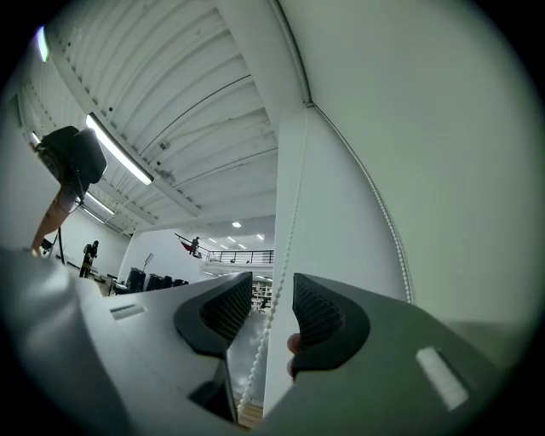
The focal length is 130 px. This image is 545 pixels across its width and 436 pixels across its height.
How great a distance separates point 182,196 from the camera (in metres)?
1.882

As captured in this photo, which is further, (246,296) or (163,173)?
(163,173)

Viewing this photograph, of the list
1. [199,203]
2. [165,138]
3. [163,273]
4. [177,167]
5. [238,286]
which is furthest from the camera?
[163,273]

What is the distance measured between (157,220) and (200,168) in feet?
7.775

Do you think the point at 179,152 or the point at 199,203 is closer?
the point at 179,152

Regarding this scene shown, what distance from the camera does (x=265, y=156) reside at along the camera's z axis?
1.306m

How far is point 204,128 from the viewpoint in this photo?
1.031 meters

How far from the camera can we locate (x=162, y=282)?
3.149 metres

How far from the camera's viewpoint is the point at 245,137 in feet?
3.719

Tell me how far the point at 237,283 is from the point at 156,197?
9.611ft

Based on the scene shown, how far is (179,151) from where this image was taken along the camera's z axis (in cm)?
123.1

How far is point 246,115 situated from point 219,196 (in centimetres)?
126.1

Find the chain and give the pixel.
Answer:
(285, 255)

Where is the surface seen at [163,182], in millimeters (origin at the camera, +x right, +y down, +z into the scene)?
(-1636, -462, 1573)

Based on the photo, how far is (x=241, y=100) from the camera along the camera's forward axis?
83.4cm

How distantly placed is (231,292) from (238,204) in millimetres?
1896

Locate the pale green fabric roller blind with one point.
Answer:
[425,129]

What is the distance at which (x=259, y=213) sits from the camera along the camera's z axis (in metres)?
1.728

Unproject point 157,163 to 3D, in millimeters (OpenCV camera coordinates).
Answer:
(-1567, -677, 1349)
